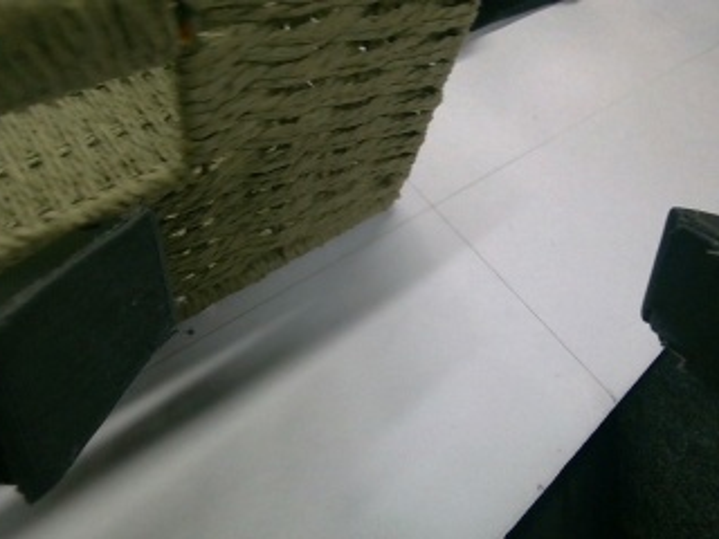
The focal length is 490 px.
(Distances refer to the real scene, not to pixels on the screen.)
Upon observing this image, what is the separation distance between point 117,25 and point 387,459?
0.440 ft

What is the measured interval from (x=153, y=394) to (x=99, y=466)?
0.024 metres

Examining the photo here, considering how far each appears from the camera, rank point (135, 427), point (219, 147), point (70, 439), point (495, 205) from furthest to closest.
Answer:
point (495, 205) → point (135, 427) → point (219, 147) → point (70, 439)

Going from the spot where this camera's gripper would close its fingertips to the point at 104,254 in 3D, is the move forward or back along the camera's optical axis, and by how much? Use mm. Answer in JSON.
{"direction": "back", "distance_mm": 37}

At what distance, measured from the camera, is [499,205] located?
225 millimetres

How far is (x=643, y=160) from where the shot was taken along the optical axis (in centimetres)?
26.8

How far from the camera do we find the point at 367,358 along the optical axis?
0.562 ft

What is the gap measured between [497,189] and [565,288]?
0.184 feet

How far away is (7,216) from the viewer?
0.533ft

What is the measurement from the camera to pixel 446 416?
16.6cm

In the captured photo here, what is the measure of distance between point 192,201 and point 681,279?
107 mm

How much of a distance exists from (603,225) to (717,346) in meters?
0.176

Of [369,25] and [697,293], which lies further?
[369,25]

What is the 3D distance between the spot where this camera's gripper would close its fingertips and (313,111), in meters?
0.046

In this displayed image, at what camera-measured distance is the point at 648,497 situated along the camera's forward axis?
0.163 metres

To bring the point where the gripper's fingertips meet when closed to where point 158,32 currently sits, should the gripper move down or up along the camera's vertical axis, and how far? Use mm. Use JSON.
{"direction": "up", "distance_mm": 33}

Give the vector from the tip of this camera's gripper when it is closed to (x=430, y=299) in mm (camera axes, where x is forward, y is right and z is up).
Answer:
(82, 20, -16)

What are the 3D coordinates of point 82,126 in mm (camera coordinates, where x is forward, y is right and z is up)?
(189, -107, 55)

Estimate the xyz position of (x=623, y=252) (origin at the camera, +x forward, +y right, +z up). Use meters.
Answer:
(0.227, 0.125, 0.008)

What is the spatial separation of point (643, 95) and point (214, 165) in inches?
11.67

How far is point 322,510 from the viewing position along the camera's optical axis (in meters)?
0.143

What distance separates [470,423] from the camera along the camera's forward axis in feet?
0.547

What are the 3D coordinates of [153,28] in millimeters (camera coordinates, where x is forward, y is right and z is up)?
(78, -33, 38)

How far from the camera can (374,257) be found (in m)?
0.195

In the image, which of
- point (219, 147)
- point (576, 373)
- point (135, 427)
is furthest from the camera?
point (576, 373)

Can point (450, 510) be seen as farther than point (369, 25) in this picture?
Yes
